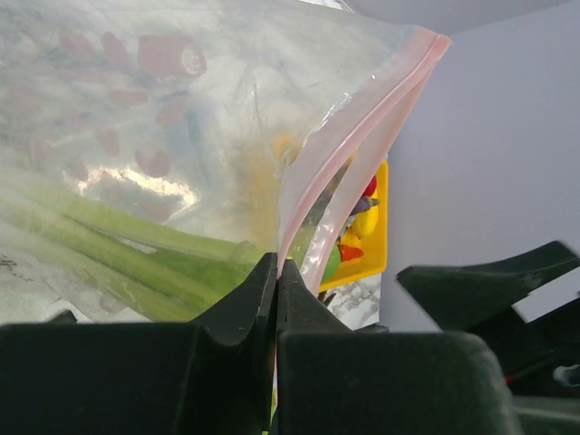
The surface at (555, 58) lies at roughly 729 millimeters from the camera.
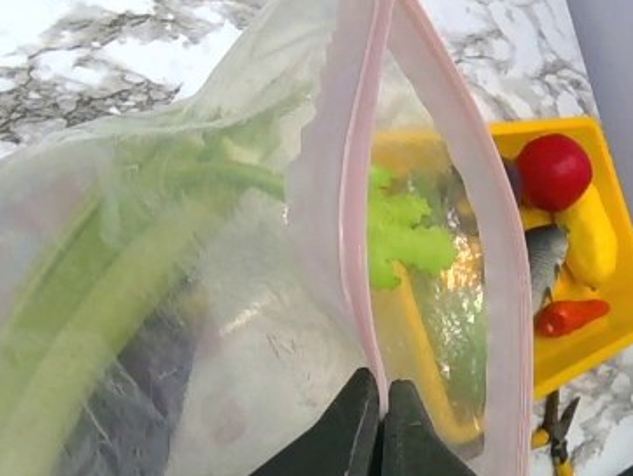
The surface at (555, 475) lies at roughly 631 millimeters from the camera.
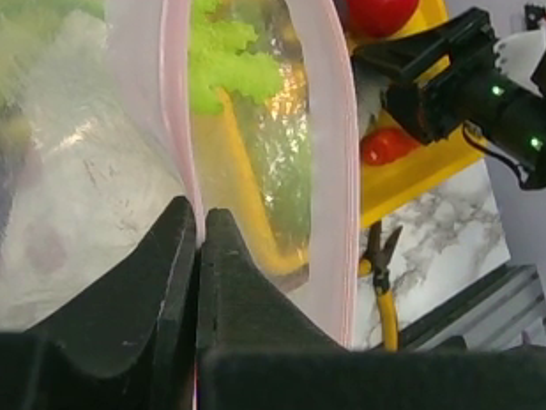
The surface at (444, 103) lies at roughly 620 millimeters from the camera.
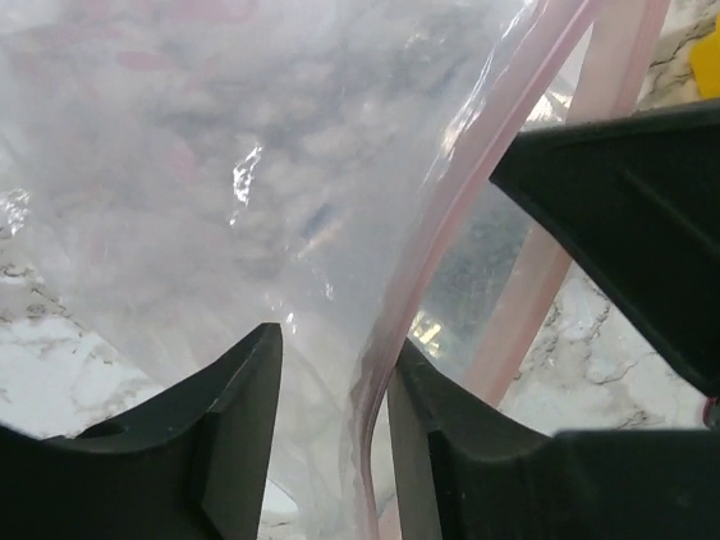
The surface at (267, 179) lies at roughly 344 millimeters from the camera.
